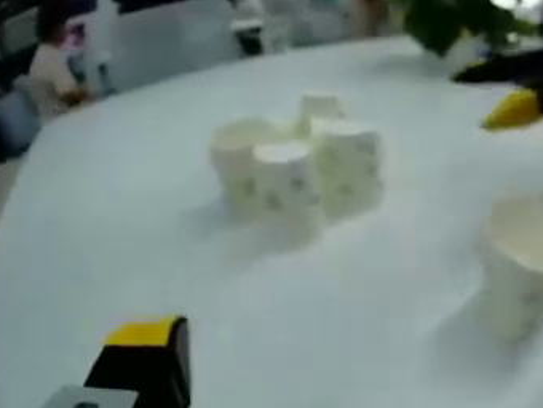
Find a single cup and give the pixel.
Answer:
(532, 258)

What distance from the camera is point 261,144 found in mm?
313

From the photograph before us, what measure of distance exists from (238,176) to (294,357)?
172mm

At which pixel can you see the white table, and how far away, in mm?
[307, 389], 196 mm

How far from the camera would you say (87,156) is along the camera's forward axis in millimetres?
603

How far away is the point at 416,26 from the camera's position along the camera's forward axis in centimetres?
71.0

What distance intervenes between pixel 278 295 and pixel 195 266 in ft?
0.292

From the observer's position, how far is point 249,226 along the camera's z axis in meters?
0.349

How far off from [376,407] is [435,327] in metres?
0.075

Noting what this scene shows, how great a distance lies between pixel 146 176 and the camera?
1.583 ft

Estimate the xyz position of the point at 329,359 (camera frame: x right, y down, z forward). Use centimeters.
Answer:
(3.3, 10.5, 21.2)

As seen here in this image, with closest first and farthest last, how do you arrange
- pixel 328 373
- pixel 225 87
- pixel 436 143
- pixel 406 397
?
pixel 406 397 → pixel 328 373 → pixel 436 143 → pixel 225 87

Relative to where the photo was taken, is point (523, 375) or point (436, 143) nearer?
point (523, 375)

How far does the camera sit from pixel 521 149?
385 mm

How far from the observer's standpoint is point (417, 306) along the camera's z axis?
22.9 centimetres

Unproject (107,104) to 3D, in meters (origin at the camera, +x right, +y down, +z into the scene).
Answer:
(-0.528, -0.280, 0.940)

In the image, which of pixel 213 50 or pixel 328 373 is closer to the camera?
pixel 328 373

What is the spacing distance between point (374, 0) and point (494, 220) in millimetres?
1503

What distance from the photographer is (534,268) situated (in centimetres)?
13.5
